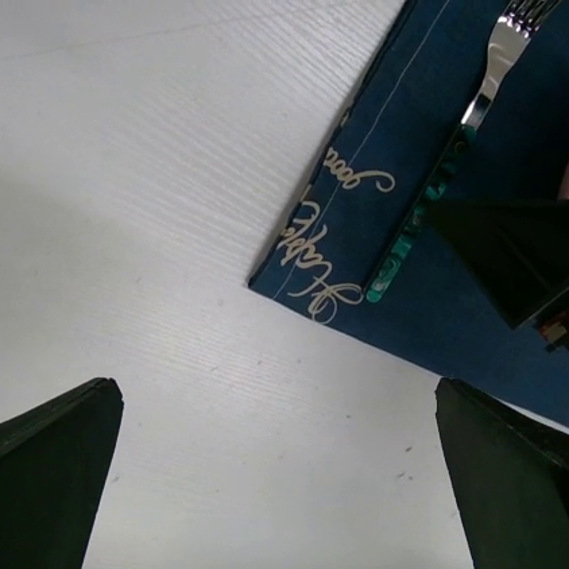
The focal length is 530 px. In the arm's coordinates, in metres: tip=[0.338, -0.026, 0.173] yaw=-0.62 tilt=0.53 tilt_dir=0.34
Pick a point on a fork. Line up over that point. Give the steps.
Fork: at (456, 148)
Where the gripper would land: (193, 238)
Error right in the picture: about 0.154 m
Error up in the picture: about 0.039 m
Picture right, in the arm's axes = (cos(yaw), sin(yaw)) = (cos(-0.62), sin(-0.62)) = (0.814, -0.581)
Picture up, in the arm's axes = (-sin(yaw), cos(yaw)) = (0.581, 0.814)
Move = error right * picture right + error up * picture up = 0.154 * (0.814, -0.581) + 0.039 * (0.581, 0.814) = (0.148, -0.058) m
New position = tip + move = (0.338, -0.026) + (0.148, -0.058) = (0.486, -0.084) m
Distance to move = sqrt(0.148^2 + (-0.058)^2) = 0.159 m
Lined up already (within 0.02 m)? 0.159 >= 0.02, so no
